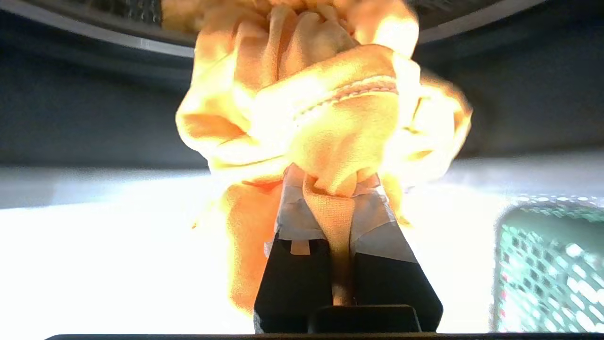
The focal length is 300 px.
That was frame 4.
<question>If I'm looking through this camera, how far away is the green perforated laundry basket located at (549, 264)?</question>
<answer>It's 52.8 cm away.</answer>
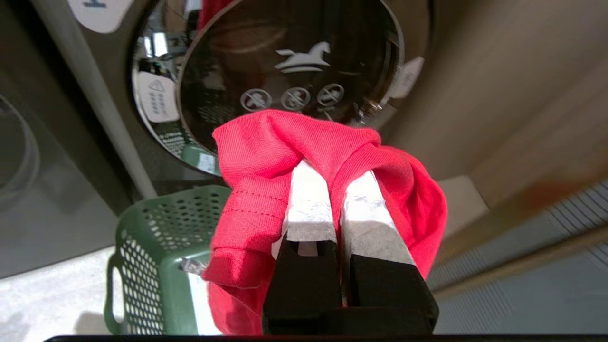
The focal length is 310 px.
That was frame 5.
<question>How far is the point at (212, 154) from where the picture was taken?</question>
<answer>Roughly 60.1 cm.</answer>
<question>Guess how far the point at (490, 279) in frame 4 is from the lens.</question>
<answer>Somewhere near 59.2 cm.</answer>
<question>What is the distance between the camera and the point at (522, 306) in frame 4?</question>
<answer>56.9 cm from the camera.</answer>
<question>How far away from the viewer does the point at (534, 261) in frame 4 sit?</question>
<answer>It's about 55.2 cm away.</answer>
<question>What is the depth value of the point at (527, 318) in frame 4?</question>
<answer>56.0 cm or so.</answer>
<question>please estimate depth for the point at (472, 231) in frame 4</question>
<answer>About 58.4 cm.</answer>
